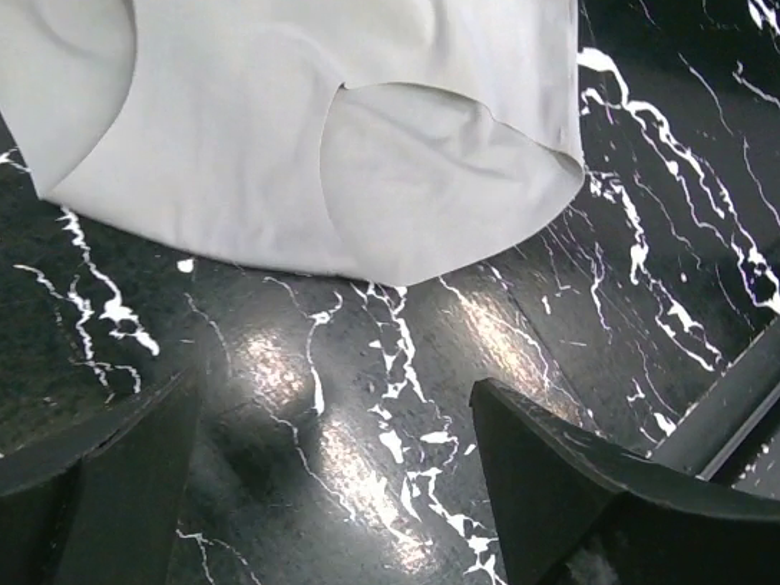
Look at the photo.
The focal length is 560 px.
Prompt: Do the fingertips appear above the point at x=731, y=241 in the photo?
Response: No.

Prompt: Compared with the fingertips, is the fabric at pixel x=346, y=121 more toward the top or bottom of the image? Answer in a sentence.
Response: The fabric at pixel x=346, y=121 is nearer the top of the image than the fingertips.

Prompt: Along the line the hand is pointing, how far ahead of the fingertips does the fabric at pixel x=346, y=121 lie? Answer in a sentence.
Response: Counting only the direction the gripper points, the fabric at pixel x=346, y=121 is ahead of the jaw tips by 14.1 cm.

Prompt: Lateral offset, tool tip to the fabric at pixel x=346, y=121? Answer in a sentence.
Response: The left/right displacement of the fabric at pixel x=346, y=121 relative to the tool tip is 0.1 cm to the right.

